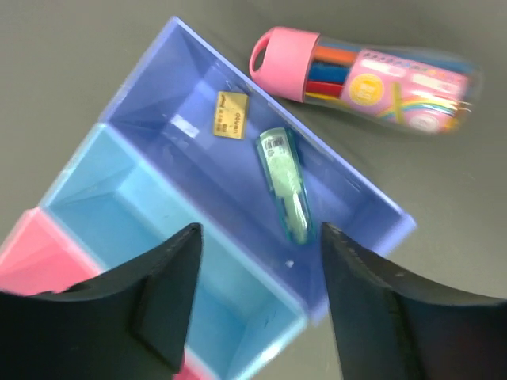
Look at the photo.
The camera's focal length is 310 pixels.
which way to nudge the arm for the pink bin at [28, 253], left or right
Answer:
It's left for the pink bin at [28, 253].
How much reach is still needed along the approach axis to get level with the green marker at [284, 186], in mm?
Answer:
Estimated 62 mm.
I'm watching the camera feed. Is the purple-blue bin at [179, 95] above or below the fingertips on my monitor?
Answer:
The purple-blue bin at [179, 95] appears above the fingertips in the image.
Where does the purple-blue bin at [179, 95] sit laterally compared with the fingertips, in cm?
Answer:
Maybe 6.0 cm left.
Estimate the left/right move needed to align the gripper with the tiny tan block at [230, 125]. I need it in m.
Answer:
Maybe 0.021 m left.
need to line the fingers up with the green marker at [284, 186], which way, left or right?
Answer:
I'd say right.
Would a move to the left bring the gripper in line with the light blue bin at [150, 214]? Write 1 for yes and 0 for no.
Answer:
1
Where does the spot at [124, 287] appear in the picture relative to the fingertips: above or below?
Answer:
The spot at [124, 287] appears below the fingertips in the picture.
